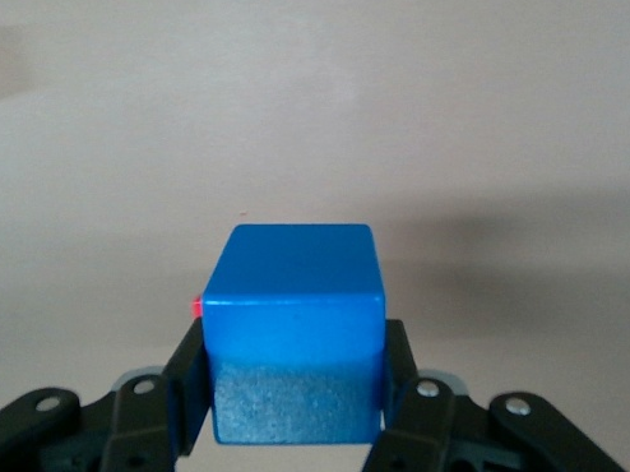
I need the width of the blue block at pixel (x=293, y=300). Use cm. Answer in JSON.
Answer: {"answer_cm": 4.9}
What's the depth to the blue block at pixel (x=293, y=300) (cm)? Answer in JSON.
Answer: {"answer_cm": 13.0}
